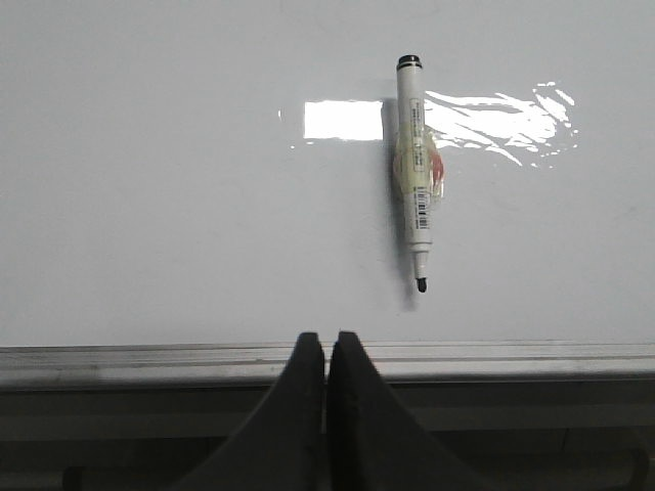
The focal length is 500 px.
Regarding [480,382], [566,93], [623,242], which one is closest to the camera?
[480,382]

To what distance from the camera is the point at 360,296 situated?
11.10 inches

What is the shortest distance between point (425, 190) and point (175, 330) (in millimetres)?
154

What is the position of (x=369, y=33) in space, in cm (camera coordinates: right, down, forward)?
(2.7, -12.5, 33.0)

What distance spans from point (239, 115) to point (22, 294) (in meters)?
0.151

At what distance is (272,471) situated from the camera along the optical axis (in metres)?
0.065

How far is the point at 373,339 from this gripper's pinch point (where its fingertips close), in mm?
164

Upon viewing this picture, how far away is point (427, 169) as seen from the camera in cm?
28.5

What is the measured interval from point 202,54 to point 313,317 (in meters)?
0.174

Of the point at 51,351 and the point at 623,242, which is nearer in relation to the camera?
the point at 51,351

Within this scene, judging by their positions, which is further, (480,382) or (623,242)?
(623,242)

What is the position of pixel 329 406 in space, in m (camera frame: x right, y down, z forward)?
(0.000, 0.038, 0.105)

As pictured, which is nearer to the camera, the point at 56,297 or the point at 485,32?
the point at 56,297

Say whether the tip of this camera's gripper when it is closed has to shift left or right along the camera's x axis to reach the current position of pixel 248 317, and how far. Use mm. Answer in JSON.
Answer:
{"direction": "left", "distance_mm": 43}

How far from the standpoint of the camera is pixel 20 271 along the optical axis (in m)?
0.264

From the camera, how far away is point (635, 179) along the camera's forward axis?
1.057ft

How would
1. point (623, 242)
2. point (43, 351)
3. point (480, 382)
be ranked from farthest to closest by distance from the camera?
point (623, 242)
point (480, 382)
point (43, 351)

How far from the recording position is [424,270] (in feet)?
0.900

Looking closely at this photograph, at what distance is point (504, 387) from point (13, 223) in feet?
0.914

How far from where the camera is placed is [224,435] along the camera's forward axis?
0.893ft

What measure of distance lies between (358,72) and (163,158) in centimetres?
13.2

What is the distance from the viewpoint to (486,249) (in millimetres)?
298

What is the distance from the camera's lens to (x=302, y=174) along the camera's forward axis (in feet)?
0.978

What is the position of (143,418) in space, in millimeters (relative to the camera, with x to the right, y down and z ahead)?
(-96, 100, 264)

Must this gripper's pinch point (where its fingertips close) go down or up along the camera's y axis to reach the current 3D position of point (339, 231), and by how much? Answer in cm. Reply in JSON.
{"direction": "up", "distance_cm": 2.9}

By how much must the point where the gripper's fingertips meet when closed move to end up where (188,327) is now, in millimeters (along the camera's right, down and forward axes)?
(-73, 21, 150)
